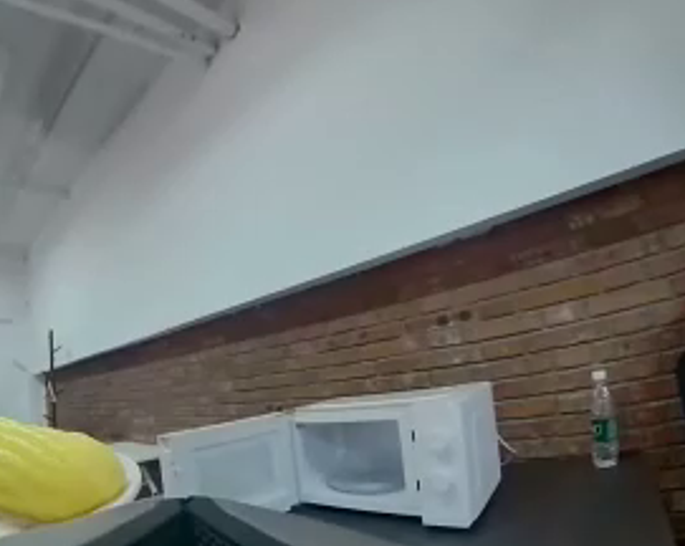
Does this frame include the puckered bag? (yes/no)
no
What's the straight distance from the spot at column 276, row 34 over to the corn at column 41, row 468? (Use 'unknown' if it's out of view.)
1.88 metres
